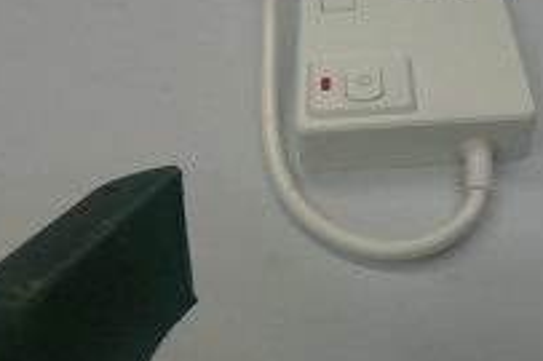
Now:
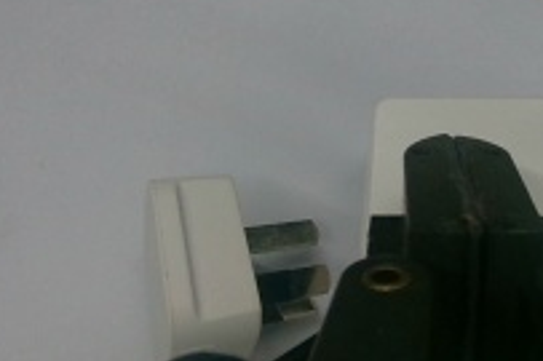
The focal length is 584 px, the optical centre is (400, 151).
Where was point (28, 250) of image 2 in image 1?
out of view
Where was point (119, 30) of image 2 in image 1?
out of view
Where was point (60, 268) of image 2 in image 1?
out of view
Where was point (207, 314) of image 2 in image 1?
out of view
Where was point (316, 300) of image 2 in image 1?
out of view
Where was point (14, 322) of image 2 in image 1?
out of view
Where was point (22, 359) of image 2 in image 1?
out of view
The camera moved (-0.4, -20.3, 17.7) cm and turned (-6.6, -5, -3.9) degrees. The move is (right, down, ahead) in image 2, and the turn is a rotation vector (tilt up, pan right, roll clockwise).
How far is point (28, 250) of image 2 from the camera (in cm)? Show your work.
Same point in image 1: out of view, so can't triangulate
Estimated depth ~ 14.4 cm
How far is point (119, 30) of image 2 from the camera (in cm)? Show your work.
Same point in image 1: out of view, so can't triangulate
Estimated depth ~ 18.1 cm
